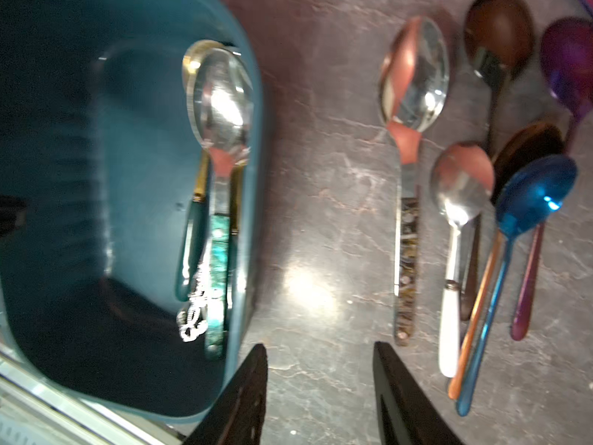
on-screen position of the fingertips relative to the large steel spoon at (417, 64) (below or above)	below
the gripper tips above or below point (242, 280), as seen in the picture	below
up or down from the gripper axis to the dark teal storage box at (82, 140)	up
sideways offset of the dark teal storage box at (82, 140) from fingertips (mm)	left by 182
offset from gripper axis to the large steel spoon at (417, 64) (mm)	right by 54, up by 97
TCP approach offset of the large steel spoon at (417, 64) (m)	0.101
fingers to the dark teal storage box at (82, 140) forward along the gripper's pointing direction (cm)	13.1
